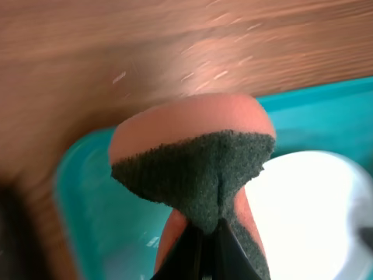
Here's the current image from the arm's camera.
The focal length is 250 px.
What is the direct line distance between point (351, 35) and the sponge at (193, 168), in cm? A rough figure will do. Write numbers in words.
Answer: twenty-five centimetres
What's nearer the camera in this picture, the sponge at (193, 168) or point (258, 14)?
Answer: the sponge at (193, 168)
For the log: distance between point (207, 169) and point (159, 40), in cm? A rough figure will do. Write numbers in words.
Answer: seventeen centimetres
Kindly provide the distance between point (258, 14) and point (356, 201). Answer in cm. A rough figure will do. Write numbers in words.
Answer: twenty-three centimetres
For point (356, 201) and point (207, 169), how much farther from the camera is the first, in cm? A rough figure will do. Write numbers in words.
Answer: eighteen centimetres
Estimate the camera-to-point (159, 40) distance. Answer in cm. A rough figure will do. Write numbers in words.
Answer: twenty-three centimetres
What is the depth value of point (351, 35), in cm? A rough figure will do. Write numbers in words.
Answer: twenty-four centimetres
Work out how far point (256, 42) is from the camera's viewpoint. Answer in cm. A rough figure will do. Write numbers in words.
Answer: twenty-three centimetres
